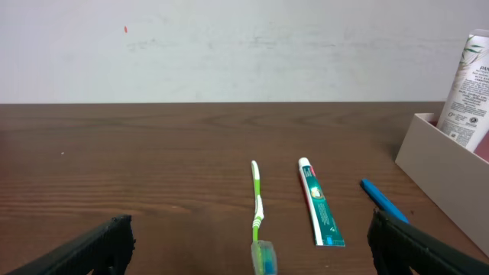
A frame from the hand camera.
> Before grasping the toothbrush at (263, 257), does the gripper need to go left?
no
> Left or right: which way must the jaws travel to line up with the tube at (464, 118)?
right
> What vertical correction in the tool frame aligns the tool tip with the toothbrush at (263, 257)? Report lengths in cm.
down by 14.7
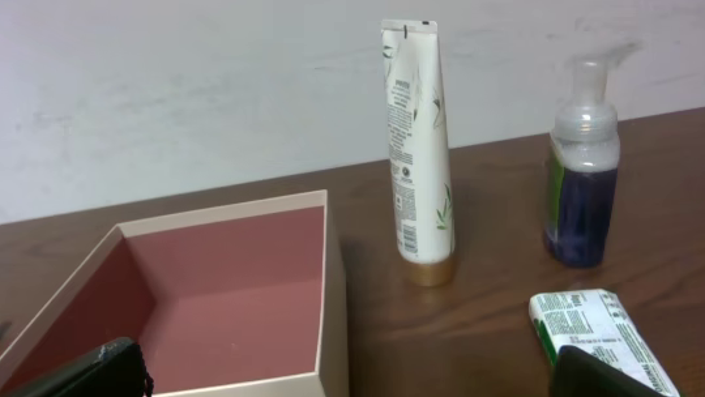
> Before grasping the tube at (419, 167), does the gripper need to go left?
no
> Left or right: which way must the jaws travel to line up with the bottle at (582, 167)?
right
